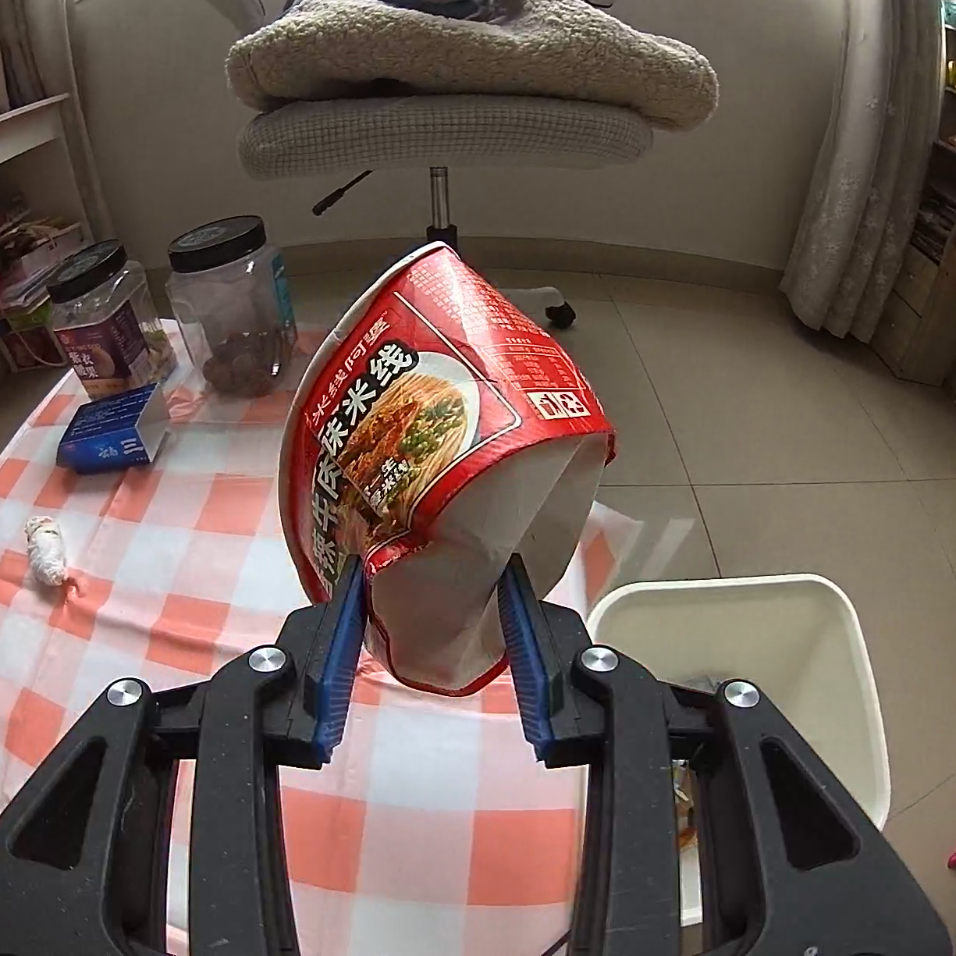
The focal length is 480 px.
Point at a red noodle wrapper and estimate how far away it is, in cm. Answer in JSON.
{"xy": [446, 439], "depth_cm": 10.2}
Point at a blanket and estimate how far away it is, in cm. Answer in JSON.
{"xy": [542, 45], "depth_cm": 33.4}
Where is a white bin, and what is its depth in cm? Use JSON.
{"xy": [785, 633], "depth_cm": 29.2}
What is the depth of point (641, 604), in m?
0.29
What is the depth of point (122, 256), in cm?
37.5
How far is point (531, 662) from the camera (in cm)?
7.8
